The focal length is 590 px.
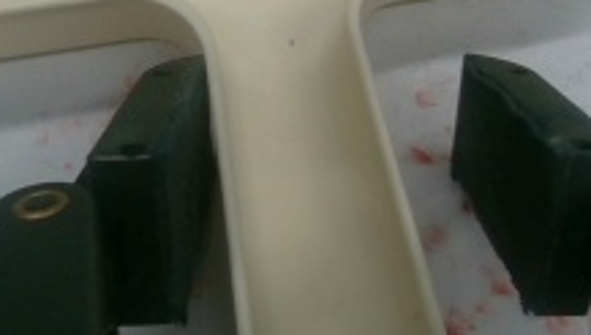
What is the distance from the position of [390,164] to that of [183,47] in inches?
1.69

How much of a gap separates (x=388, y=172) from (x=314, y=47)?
0.04 meters

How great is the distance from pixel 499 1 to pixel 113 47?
79mm

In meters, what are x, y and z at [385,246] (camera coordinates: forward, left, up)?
(0.096, -0.015, -0.013)

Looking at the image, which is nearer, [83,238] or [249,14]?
[83,238]

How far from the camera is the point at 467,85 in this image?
0.304ft

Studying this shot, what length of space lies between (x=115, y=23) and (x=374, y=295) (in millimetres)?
63

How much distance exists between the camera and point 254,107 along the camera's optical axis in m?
0.11

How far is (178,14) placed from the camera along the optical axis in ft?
0.32

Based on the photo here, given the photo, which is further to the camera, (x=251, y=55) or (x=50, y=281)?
(x=251, y=55)

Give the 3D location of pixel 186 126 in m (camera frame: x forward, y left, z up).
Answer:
(0.083, 0.015, 0.006)

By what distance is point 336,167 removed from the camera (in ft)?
0.33

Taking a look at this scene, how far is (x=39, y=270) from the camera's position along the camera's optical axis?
0.06 m

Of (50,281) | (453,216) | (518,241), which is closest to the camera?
(50,281)

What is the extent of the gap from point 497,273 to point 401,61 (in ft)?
0.14

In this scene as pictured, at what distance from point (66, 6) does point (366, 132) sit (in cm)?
5.3

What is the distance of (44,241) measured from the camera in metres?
0.07

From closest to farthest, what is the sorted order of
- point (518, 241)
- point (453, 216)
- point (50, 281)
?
point (50, 281) < point (518, 241) < point (453, 216)

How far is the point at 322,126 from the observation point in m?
0.10

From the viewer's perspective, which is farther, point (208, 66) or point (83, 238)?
point (208, 66)

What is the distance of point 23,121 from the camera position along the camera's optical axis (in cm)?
11.2

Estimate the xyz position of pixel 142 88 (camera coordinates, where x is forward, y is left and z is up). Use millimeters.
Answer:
(90, 23, 12)

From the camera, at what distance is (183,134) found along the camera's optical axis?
0.08 metres
